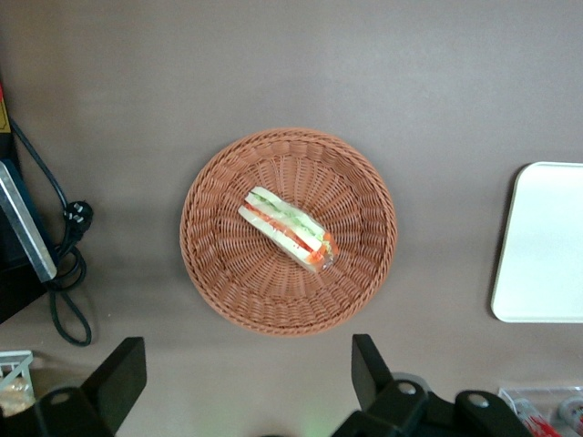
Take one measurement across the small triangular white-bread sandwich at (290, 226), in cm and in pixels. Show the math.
Physical size ≈ 5.2 cm
Edge pixels: (277, 244), (304, 211)
Size in the image = √((304 - 277)² + (244 - 211)²) = 43 px
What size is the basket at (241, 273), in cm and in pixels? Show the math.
Physical size ≈ 29.2 cm
Edge pixels: (180, 232), (396, 232)
Size in the image = 396 - 180 = 216 px
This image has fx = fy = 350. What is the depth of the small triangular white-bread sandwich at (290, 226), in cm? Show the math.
Distance from the camera = focal length × physical size / size in the image = 350 × 5.2 / 43 = 42.3 cm
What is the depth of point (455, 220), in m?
0.547
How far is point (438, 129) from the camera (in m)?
0.511
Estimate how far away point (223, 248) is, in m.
0.519
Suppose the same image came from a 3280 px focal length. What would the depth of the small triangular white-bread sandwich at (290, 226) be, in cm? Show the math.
Distance from the camera = focal length × physical size / size in the image = 3280 × 5.2 / 43 = 396.7 cm
